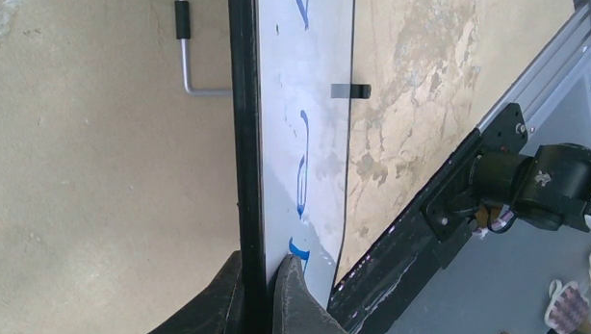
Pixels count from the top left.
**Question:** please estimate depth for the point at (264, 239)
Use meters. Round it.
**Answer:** 0.11

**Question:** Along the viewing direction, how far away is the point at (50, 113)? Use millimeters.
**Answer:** 273

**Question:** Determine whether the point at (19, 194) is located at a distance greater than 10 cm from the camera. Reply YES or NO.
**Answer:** YES

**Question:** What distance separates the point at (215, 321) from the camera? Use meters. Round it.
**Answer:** 0.08

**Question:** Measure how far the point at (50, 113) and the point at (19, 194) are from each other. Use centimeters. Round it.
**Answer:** 6

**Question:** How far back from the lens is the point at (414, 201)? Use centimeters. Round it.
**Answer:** 49

